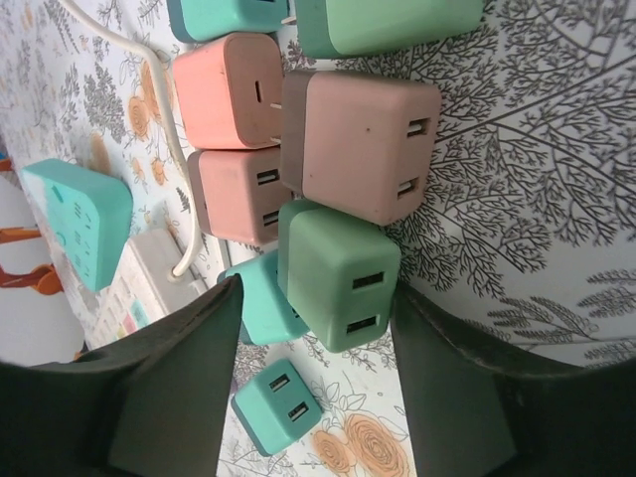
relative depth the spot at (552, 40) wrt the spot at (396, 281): -3.4 centimetres
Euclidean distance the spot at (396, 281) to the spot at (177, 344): 7.1 centimetres
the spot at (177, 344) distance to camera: 8.4 centimetres
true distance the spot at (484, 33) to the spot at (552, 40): 1.7 centimetres
